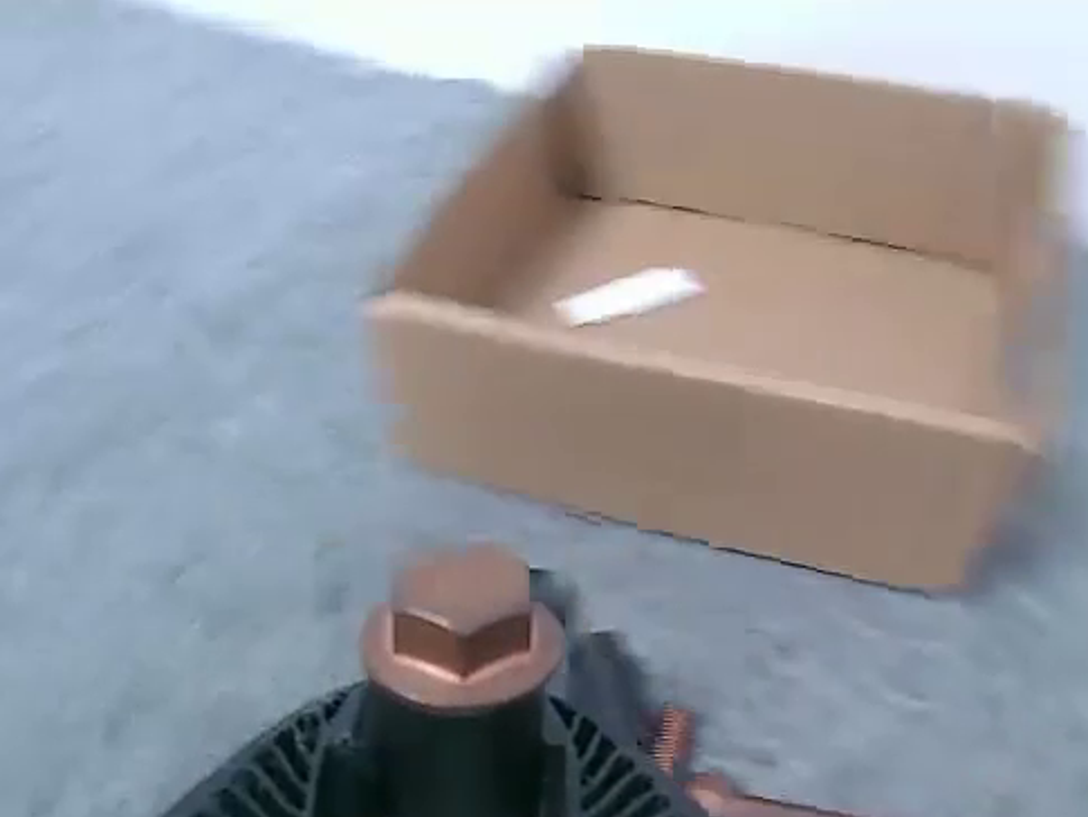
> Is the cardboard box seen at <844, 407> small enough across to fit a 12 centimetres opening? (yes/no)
no
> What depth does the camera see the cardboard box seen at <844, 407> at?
Roughly 26.2 centimetres from the viewpoint.
